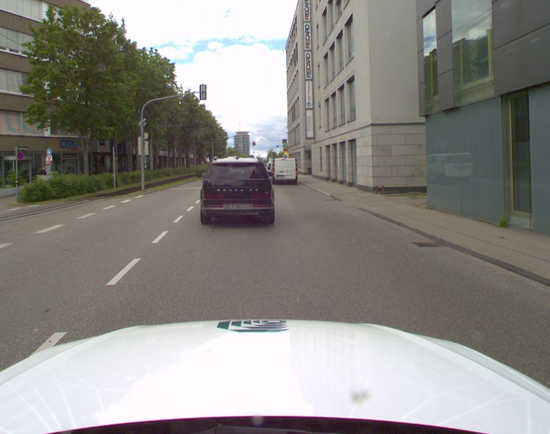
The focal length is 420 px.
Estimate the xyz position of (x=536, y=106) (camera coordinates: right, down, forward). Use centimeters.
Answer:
(524, -224, 870)

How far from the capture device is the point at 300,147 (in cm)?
5365

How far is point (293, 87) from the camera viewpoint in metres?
59.0

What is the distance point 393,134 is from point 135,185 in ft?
77.0

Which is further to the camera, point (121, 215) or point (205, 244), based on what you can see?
point (121, 215)

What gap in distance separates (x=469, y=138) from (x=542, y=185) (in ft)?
9.84

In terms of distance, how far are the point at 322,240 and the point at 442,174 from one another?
6.51m

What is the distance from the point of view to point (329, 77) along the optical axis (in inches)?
1204

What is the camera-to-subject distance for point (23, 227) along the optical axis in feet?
37.9

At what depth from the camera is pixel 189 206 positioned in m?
15.7

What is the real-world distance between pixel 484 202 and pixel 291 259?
656cm

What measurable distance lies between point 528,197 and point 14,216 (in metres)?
15.9

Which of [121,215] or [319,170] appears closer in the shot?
[121,215]

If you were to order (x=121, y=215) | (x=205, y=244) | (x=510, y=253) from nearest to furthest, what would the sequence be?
(x=510, y=253) → (x=205, y=244) → (x=121, y=215)

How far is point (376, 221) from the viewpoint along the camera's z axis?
38.0 ft

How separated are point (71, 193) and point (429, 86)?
19875 mm

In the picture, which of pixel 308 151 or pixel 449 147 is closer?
pixel 449 147

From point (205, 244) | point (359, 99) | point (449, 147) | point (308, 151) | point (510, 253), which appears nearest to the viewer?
point (510, 253)

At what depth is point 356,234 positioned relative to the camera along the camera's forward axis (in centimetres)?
951

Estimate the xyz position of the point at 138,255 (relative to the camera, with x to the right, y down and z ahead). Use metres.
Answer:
(-2.36, 0.63, 7.26)

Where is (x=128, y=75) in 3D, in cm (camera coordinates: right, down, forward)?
(-1304, -1225, 3519)

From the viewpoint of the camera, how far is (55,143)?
3595 cm

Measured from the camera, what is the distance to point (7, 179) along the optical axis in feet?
90.3
